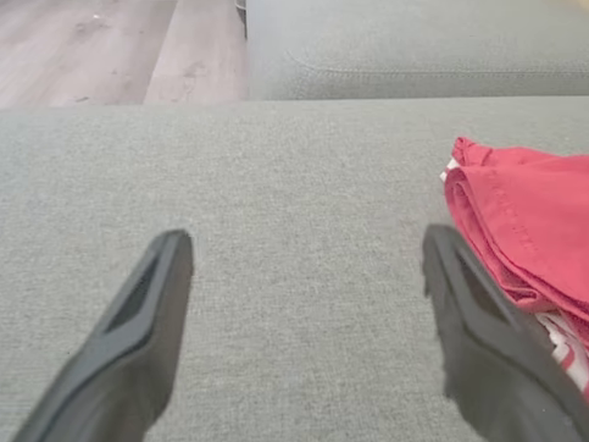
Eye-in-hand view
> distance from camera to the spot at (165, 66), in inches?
66.8in
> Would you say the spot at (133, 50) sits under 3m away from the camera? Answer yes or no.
yes
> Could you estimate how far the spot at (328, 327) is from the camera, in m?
0.269m
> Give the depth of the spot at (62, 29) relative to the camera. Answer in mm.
1986mm
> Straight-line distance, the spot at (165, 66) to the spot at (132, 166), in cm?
139.7cm
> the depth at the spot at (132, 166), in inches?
15.3in
